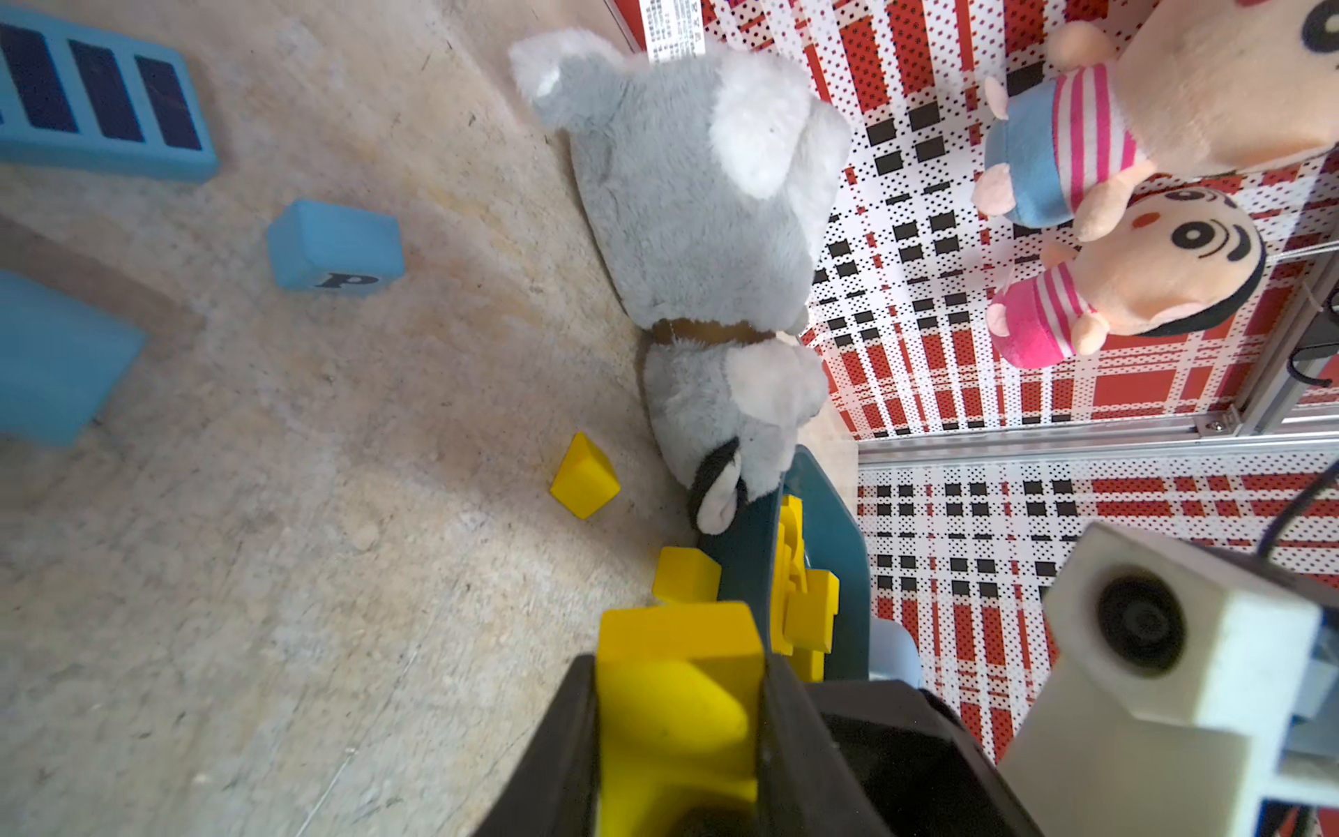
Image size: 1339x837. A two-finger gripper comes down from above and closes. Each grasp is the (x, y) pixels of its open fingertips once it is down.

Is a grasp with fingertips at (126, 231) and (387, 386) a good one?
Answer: No

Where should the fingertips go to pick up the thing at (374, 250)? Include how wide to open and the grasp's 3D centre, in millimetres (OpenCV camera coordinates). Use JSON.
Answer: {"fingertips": [[314, 195], [339, 326]], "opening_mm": 41, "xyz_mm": [-118, -48, 158]}

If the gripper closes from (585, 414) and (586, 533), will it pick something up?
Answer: No

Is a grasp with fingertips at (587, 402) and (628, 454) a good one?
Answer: No

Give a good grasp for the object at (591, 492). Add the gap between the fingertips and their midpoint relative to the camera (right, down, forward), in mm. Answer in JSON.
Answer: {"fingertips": [[557, 435], [607, 515]], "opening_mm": 54, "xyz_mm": [-49, 31, 251]}

